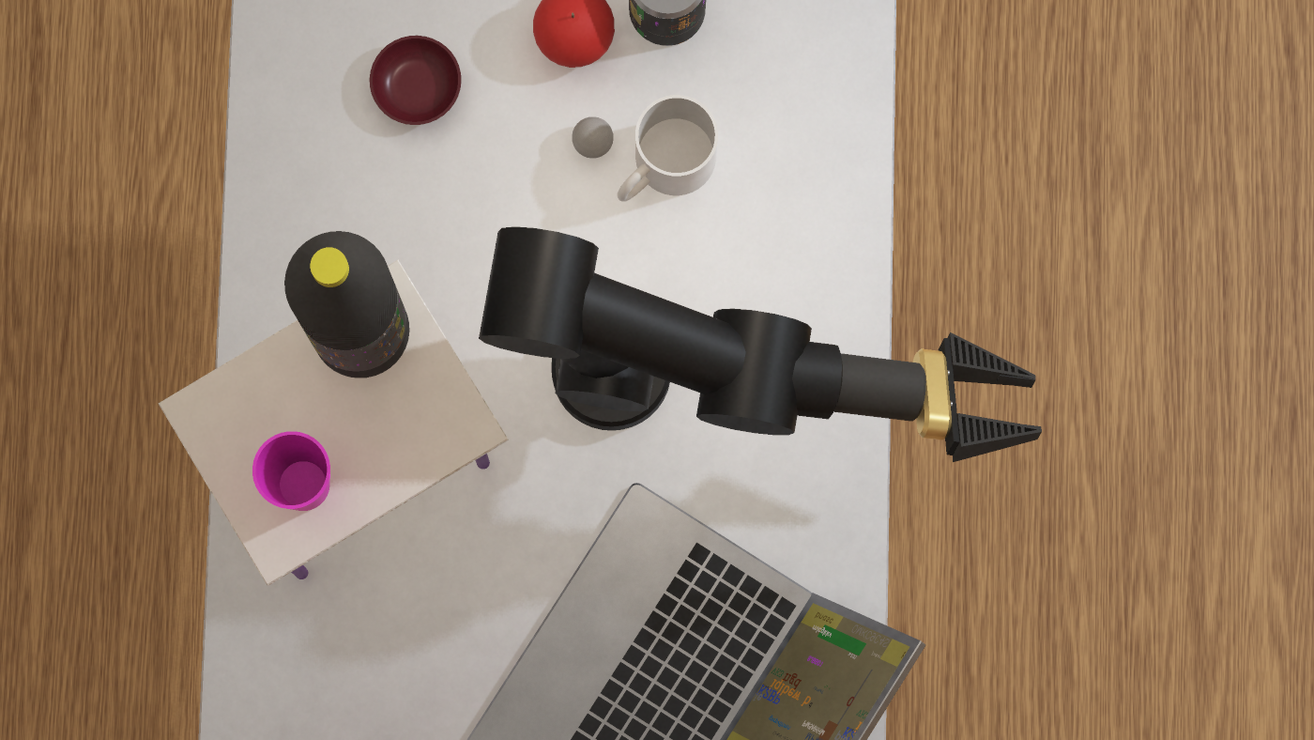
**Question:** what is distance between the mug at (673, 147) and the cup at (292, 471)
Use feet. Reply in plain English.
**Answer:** Around 1.7ft.

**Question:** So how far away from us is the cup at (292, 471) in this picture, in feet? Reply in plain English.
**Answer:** 9.9ft or so.

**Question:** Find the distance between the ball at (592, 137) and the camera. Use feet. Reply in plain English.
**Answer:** Close to 10.6ft.

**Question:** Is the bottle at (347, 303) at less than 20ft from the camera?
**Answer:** yes

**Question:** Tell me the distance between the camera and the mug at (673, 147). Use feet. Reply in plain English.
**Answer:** Around 10.7ft.

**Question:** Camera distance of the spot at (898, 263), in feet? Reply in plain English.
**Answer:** It's roughly 13.8ft from the lens.

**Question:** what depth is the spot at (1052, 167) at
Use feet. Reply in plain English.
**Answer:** It's roughly 13.8ft from the lens.

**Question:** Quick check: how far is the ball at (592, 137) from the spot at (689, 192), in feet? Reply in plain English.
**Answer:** Around 0.4ft.

